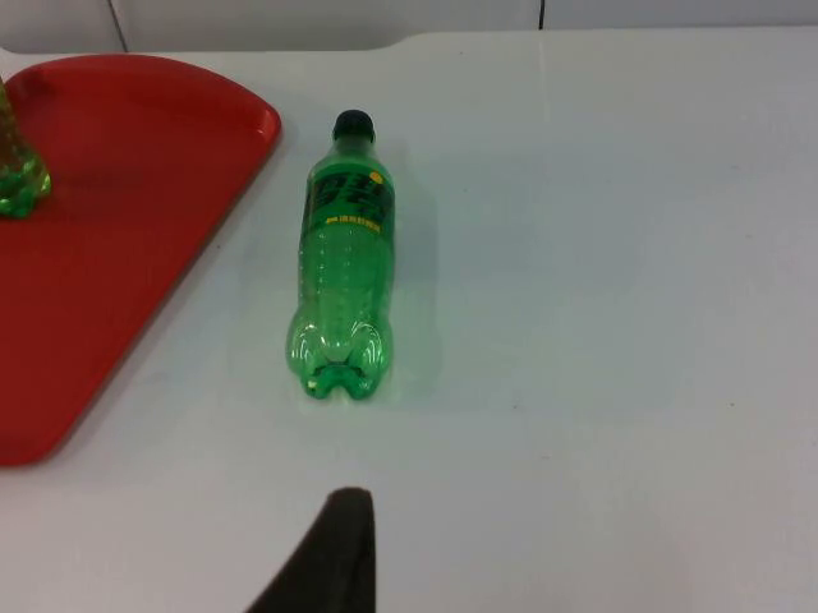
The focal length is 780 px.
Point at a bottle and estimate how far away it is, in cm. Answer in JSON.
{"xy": [339, 339], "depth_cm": 44.1}
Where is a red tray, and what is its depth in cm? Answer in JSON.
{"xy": [151, 143], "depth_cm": 63.4}
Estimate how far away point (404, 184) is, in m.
0.595
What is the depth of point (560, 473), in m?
0.433
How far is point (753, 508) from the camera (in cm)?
41.6
